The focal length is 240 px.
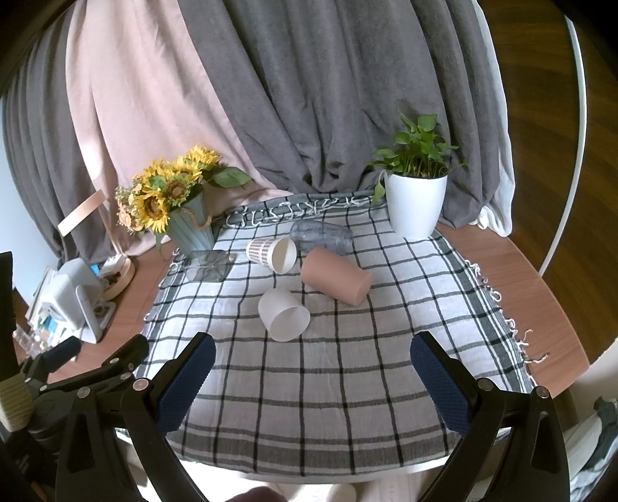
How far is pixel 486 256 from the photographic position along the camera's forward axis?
425 mm

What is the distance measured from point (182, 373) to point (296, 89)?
56.9 cm

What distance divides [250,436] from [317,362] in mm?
145

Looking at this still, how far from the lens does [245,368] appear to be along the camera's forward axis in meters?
0.328

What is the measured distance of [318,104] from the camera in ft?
1.558

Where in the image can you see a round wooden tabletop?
(541, 293)

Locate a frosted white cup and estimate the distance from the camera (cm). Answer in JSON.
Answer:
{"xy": [284, 314], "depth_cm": 33.0}

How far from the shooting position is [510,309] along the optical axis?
0.315 meters

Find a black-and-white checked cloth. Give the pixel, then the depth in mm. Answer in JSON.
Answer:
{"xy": [309, 386], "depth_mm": 296}

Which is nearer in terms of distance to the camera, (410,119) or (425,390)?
(425,390)

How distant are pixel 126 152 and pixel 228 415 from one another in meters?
0.687

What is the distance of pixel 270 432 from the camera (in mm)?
249

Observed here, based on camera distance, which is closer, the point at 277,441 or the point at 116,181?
the point at 277,441

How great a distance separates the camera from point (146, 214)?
0.405 meters

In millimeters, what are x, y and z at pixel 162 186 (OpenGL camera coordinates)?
(-304, 160, -394)

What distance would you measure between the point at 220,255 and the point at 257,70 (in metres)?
0.446

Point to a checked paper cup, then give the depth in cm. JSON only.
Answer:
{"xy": [272, 253], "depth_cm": 44.1}

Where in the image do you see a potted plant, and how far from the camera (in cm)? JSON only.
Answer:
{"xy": [415, 200], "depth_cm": 42.7}

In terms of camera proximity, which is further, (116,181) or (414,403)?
(116,181)

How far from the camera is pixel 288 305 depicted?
330 millimetres

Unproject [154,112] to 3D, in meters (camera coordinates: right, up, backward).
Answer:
(-0.418, 0.403, -0.428)

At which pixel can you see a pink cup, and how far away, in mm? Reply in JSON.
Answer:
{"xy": [336, 278], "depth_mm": 373}

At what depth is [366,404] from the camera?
26.2 cm
